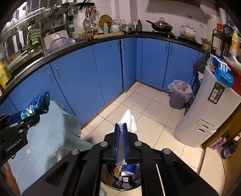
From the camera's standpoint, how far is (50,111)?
31.3 cm

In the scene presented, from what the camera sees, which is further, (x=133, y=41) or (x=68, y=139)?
(x=133, y=41)

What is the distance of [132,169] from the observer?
0.406 metres

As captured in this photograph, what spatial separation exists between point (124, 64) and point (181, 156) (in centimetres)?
117.1

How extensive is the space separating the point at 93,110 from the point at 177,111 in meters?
0.992

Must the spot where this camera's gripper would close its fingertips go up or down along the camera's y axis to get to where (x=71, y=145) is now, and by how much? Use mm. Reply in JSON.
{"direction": "down", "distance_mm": 107}

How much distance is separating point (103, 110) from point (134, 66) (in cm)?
76.5

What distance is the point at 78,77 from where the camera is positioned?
0.663 metres

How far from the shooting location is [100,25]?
1012 millimetres

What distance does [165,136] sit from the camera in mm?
792

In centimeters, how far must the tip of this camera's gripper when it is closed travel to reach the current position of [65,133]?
22.1

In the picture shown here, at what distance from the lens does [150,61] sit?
1.120m

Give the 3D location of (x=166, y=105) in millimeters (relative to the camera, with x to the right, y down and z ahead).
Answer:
(592, 43, 1088)

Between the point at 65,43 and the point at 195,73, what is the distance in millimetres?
1387

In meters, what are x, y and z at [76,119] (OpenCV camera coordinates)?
(-0.208, 0.081, 0.399)

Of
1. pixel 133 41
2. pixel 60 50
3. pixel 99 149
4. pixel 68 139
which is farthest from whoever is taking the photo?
pixel 133 41

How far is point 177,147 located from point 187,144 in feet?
0.402

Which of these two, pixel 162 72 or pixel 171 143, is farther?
pixel 162 72

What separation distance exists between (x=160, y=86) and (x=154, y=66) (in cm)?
31.5

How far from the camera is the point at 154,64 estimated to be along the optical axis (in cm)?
110.2

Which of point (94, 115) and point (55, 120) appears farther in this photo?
point (94, 115)

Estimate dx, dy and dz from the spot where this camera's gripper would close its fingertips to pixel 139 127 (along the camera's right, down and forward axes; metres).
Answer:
(0.199, 0.218, 0.771)

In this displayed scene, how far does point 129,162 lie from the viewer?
6.2cm

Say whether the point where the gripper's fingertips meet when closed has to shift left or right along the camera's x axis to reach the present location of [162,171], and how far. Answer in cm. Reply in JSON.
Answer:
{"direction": "right", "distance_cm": 3.0}

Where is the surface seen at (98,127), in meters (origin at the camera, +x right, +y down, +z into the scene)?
(-0.228, 0.264, 0.927)

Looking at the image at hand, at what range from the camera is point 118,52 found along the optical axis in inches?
35.09

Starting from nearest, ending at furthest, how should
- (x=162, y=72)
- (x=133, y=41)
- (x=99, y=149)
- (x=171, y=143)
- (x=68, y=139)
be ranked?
(x=99, y=149), (x=68, y=139), (x=171, y=143), (x=133, y=41), (x=162, y=72)
